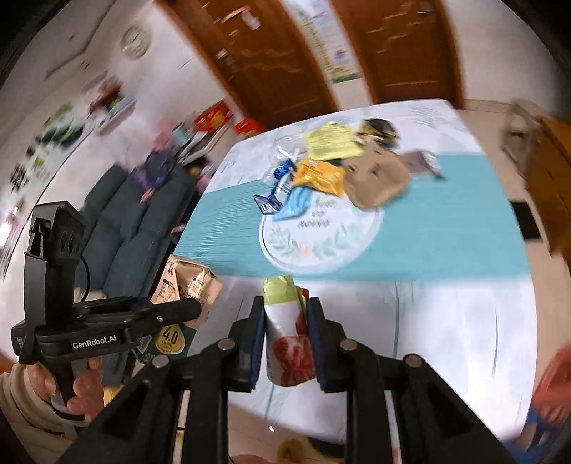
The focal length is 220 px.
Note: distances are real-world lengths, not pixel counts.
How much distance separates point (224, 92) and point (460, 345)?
2307 mm

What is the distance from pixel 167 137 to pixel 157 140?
0.623 feet

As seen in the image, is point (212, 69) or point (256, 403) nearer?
point (256, 403)

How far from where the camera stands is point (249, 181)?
0.478 m

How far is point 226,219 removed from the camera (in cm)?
44.0

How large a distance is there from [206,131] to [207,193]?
1.709m

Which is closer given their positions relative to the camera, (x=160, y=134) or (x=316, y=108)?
(x=316, y=108)

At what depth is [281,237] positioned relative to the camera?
1.116 feet

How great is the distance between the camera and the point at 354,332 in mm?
214

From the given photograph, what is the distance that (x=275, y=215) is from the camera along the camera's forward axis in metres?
0.367

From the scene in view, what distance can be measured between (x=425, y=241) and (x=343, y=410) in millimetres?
215

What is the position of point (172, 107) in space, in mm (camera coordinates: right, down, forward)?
(-1261, -1525, 1822)

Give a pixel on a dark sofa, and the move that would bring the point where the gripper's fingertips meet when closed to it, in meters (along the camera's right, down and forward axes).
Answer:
[118, 221], offset (-1.531, -0.251, 1.426)

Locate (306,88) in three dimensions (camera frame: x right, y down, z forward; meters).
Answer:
(0.194, -1.476, 1.669)

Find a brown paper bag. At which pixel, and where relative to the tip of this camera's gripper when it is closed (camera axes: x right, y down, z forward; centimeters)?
[377, 180], offset (12.0, -12.3, 13.4)

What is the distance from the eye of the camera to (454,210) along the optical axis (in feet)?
0.735

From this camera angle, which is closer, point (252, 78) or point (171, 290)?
point (171, 290)

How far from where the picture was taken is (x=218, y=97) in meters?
1.715

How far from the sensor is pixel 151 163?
1.620 metres
